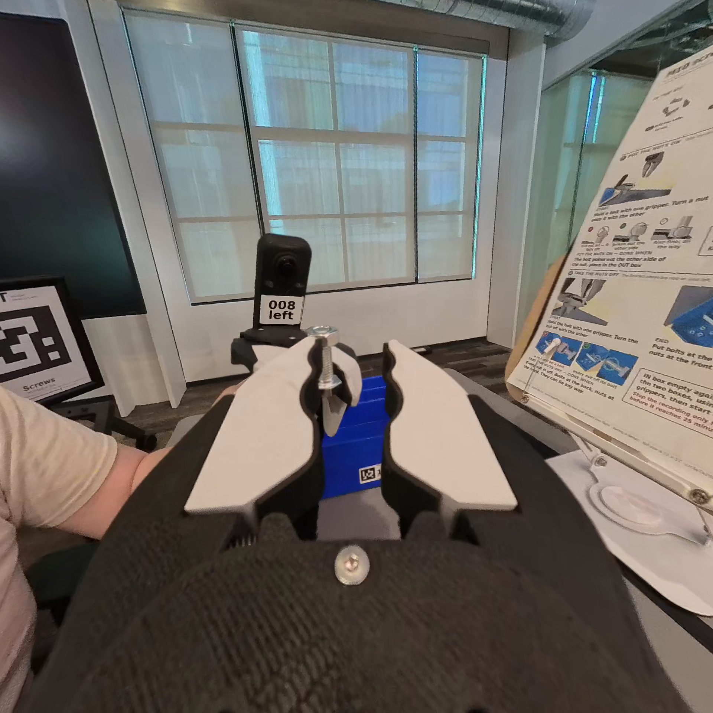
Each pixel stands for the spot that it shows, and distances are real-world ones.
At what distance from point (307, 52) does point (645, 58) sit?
3.468 meters

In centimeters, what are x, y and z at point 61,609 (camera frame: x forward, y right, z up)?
(44.4, -43.7, -37.6)

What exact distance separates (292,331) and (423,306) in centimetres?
317.4

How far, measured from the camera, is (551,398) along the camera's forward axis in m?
0.400

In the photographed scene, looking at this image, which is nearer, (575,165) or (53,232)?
(53,232)

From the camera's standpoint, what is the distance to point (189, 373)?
279.2 cm

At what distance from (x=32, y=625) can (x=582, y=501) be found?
0.659m

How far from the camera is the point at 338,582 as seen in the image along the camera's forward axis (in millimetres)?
49

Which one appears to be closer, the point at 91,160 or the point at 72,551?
the point at 72,551

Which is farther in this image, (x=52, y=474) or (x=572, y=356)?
(x=572, y=356)

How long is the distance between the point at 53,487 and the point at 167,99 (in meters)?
3.094

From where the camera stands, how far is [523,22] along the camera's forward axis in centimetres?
223.8

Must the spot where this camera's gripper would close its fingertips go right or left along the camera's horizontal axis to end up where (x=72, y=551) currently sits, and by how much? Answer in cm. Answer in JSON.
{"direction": "left", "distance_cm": 47.5}

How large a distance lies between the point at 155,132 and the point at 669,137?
3.132m

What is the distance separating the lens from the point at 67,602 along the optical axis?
1.447 feet

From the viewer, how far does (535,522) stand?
0.198 ft

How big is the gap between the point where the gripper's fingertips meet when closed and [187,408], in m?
2.701

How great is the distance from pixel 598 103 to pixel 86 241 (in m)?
4.934

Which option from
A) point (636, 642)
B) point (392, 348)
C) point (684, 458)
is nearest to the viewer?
point (636, 642)

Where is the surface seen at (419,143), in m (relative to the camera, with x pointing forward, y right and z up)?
(2.917, 0.614, 2.081)

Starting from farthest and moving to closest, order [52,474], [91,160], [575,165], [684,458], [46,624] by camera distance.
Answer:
[575,165] > [91,160] > [46,624] > [52,474] > [684,458]

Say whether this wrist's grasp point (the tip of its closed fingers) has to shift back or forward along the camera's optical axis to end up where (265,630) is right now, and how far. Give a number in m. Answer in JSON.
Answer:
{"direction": "back", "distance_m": 0.102}

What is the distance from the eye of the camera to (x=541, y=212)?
10.153 ft

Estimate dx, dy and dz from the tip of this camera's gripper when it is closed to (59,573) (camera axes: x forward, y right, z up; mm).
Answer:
(323, -463, -347)

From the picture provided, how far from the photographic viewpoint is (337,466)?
1.425 feet

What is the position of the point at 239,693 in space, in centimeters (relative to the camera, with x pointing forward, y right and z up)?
(3.8, -1.5, -4.3)

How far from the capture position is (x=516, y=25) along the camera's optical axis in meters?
2.257
